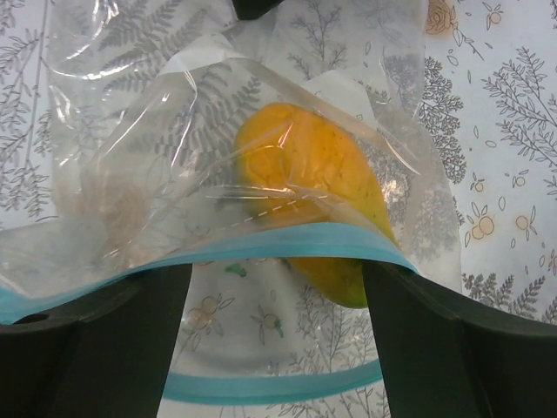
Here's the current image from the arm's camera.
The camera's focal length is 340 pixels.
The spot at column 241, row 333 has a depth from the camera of 19.6 cm.
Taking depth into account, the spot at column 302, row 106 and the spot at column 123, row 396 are 17.5 cm apart.
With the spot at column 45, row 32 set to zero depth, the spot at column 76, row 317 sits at -12.7 cm.
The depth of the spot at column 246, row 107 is 20.7 cm.
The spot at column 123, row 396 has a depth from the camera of 8.7 cm.
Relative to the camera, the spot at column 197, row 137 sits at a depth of 20.3 cm.
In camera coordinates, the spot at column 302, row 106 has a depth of 20.9 cm.
